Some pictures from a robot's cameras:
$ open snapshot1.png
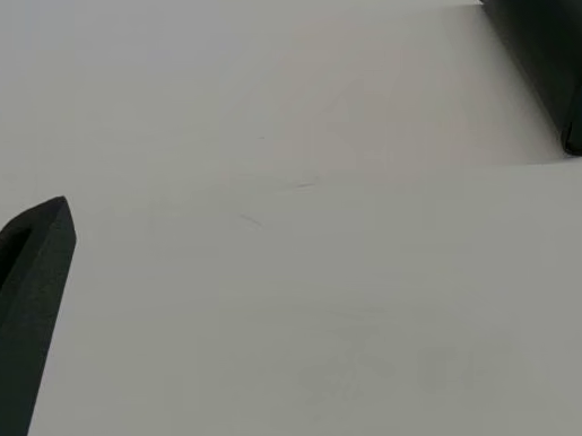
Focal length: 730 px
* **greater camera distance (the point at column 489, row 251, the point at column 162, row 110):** point at column 162, row 110
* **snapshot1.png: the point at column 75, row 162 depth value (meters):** 0.367
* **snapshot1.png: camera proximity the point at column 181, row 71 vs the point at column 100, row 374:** point at column 100, row 374
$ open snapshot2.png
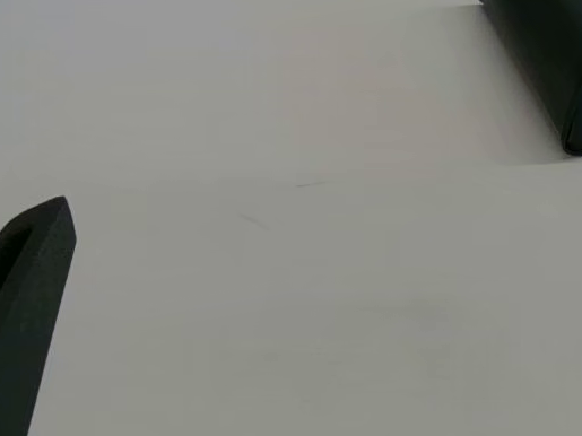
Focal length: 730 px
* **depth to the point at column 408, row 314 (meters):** 0.269
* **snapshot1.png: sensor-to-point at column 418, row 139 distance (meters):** 0.359
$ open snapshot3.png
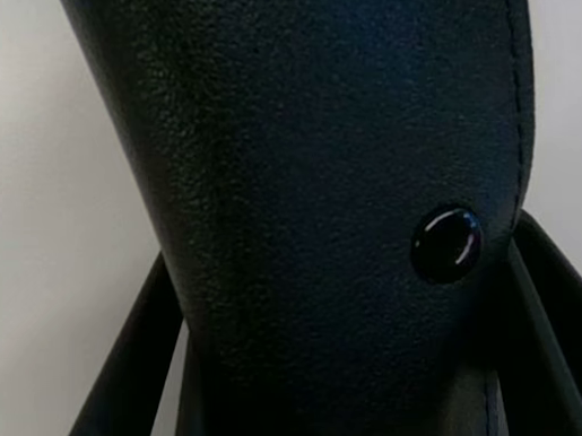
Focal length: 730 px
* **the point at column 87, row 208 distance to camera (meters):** 0.135
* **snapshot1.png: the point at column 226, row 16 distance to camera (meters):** 0.492
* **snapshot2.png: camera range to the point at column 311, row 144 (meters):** 0.363
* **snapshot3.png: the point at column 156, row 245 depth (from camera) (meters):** 0.138
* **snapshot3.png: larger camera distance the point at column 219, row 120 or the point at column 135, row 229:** point at column 135, row 229
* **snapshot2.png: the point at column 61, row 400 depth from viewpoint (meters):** 0.250
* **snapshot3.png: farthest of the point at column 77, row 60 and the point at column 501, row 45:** point at column 77, row 60
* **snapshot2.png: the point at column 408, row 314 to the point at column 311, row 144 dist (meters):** 0.123
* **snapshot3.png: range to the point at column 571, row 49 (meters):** 0.136
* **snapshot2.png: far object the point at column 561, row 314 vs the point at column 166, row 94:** point at column 166, row 94
